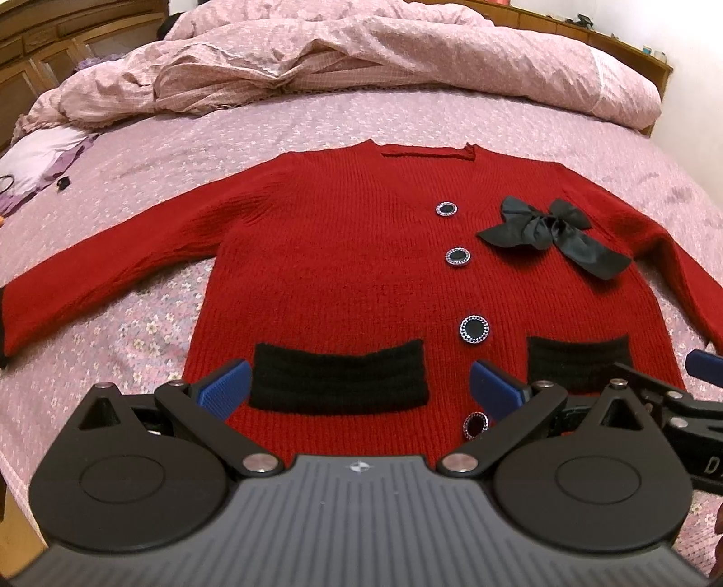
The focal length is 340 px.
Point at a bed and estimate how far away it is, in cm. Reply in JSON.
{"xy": [316, 131], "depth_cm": 50.5}
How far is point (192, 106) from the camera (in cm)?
58.8
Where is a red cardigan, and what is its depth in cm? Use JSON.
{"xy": [344, 253], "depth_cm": 29.1}
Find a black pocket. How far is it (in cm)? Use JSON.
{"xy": [339, 379], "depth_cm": 22.0}
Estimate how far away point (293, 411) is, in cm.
20.9
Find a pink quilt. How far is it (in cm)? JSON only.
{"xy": [362, 59], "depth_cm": 59.6}
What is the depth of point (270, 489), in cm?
5.2
